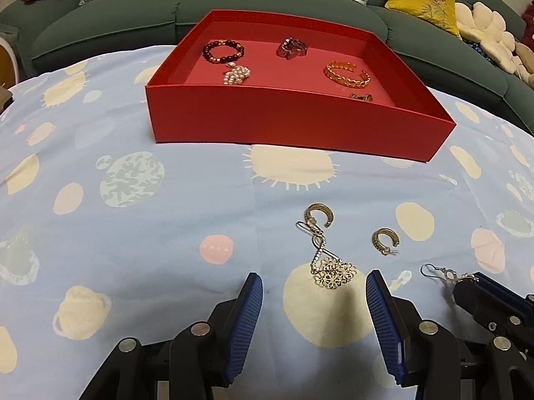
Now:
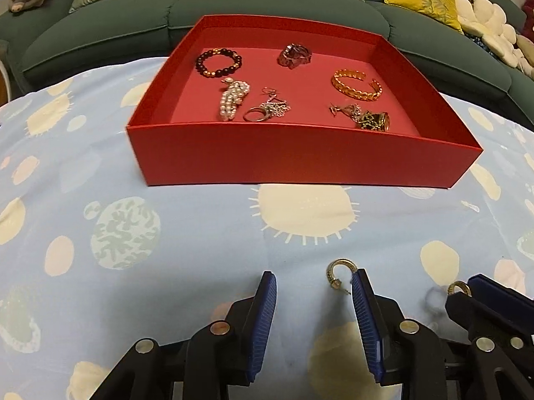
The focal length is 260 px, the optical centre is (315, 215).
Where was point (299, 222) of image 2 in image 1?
[285, 175]
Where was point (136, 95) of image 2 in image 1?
[148, 75]
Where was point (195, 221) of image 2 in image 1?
[195, 170]
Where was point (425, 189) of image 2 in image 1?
[404, 160]
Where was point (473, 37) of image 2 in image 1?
[471, 43]
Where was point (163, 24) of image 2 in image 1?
[171, 19]
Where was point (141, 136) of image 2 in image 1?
[157, 95]
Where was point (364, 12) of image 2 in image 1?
[362, 14]
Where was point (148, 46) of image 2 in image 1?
[156, 40]
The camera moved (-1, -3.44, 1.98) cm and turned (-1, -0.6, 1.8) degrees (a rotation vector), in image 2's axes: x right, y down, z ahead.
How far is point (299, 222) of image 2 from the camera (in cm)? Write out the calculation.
In image 1: (285, 175)
Lens distortion: small
Without the rotation = (285, 175) rotated by (1, 0.6, -1.8) degrees = (286, 171)
Shift in y = 171 - 222 = -51 px
Pixels from centre = 171 - 215 = -44 px
Depth = (focal length * move down - pixels from centre * move ahead) / shift = (260 * (-3.44) - (-44) * 1.98) / (-51) = (-894.4 - (-87.12)) / (-51) = -807.28 / (-51) = 15.8 cm
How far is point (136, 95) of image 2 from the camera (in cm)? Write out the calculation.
In image 1: (148, 75)
Lens distortion: too large to triangulate
Estimated depth: about 19.1 cm
